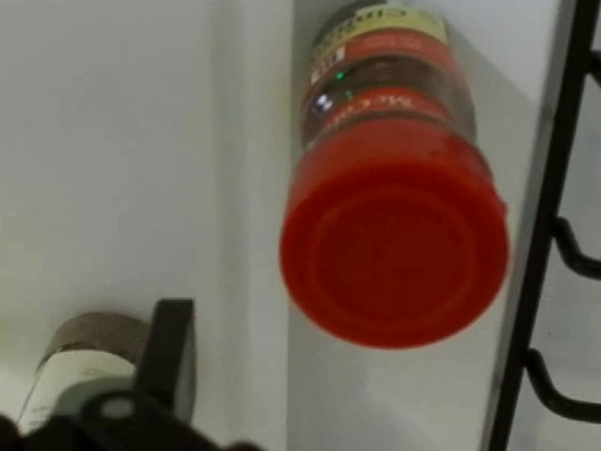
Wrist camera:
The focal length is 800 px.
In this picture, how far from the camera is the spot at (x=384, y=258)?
~15.8 centimetres
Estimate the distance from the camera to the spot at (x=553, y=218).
~27.5 centimetres
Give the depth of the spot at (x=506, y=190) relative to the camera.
~27.3 centimetres
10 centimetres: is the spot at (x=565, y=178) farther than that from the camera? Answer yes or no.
yes
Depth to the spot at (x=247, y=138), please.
~22.7 centimetres
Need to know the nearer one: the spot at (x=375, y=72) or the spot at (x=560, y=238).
the spot at (x=375, y=72)
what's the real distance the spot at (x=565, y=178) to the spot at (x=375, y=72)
~10.2 centimetres
